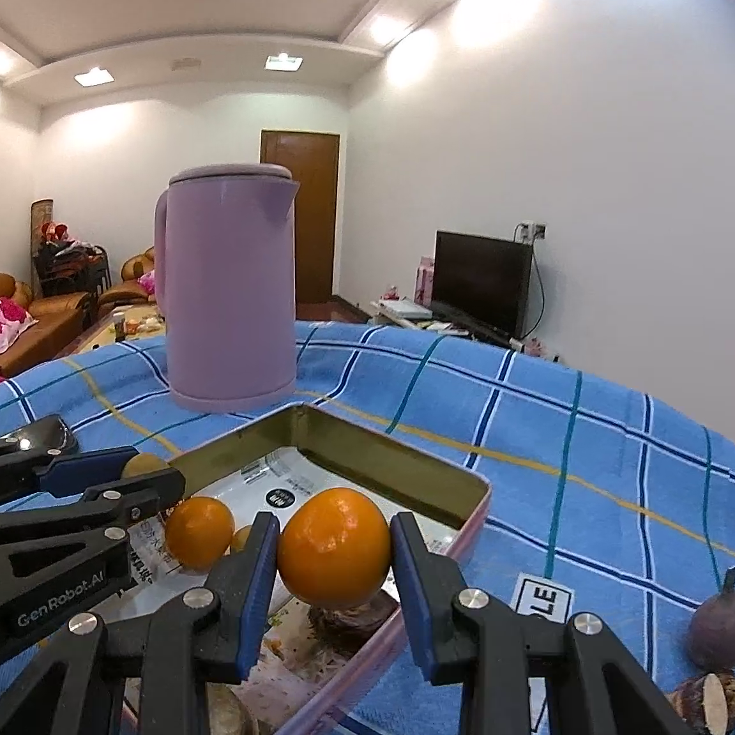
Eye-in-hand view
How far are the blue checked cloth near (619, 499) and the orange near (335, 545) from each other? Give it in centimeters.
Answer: 26.8 cm
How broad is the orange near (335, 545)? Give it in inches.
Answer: 1.3 in
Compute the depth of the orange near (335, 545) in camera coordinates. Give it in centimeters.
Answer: 10.3 cm
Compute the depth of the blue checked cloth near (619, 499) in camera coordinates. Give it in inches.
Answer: 9.6 in
